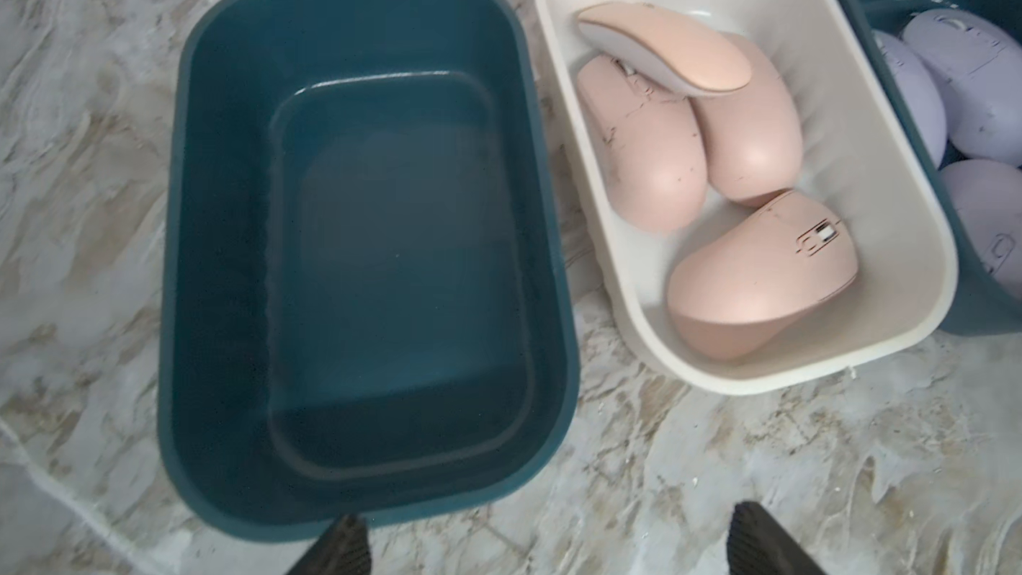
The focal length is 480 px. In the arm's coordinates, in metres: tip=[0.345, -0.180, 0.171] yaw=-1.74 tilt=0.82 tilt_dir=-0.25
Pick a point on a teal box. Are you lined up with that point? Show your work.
Teal box: pixel (173, 230)
Going straight down, the gripper lands at: (519, 492)
Offset right in the picture ≈ -0.145 m
Offset up in the picture ≈ 0.095 m
Picture right, in the arm's axes = (cos(yaw), sin(yaw)) = (cos(-1.74), sin(-1.74)) = (-0.168, -0.986)
Picture up, in the arm's axes = (-sin(yaw), cos(yaw)) = (0.986, -0.168)
Move = offset right * picture right + offset up * picture up = -0.145 * (-0.168, -0.986) + 0.095 * (0.986, -0.168) = (0.118, 0.127) m
New position = tip + move = (0.345, -0.180) + (0.118, 0.127) = (0.463, -0.053) m
Distance to move = sqrt(0.118^2 + 0.127^2) = 0.173 m
Lined up (within 0.02 m)? 0.173 >= 0.02, so no
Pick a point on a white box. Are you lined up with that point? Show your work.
White box: pixel (904, 168)
Going straight down, the gripper lands at: (519, 492)
Offset right in the picture ≈ 0.184 m
Offset up in the picture ≈ 0.133 m
Picture right, in the arm's axes = (cos(yaw), sin(yaw)) = (cos(-1.74), sin(-1.74)) = (-0.168, -0.986)
Picture up, in the arm's axes = (-sin(yaw), cos(yaw)) = (0.986, -0.168)
Move = offset right * picture right + offset up * picture up = 0.184 * (-0.168, -0.986) + 0.133 * (0.986, -0.168) = (0.100, -0.204) m
New position = tip + move = (0.345, -0.180) + (0.100, -0.204) = (0.445, -0.384) m
Distance to move = sqrt(0.100^2 + (-0.204)^2) = 0.227 m
Lined up (within 0.02 m)? 0.227 >= 0.02, so no
